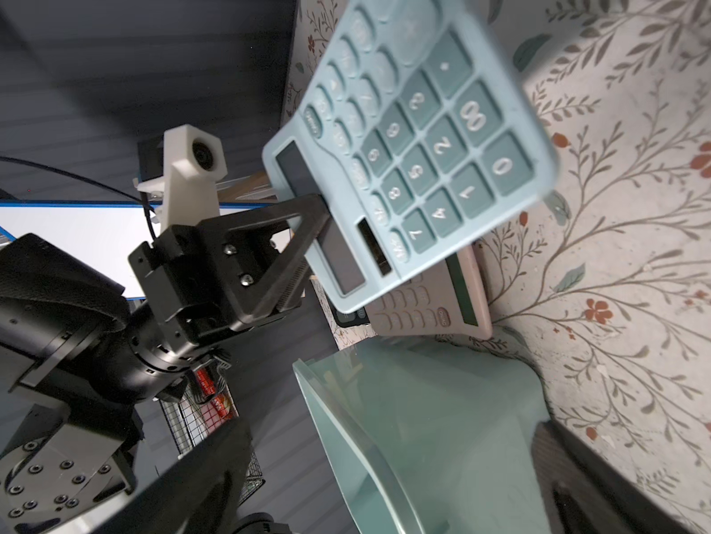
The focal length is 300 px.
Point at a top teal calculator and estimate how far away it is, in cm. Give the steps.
Location: (414, 137)
Edge pixels: (334, 33), (458, 249)
Size in pixels = √((458 − 334)² + (249 − 33)²) = 249 px
Physical size ≈ 11.5 cm
Distance from the camera = focal length × physical size ÷ size in pixels = 300 × 11.5 ÷ 249 = 13.9 cm
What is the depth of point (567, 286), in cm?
19.4
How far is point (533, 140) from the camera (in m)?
0.112
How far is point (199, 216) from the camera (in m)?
0.211
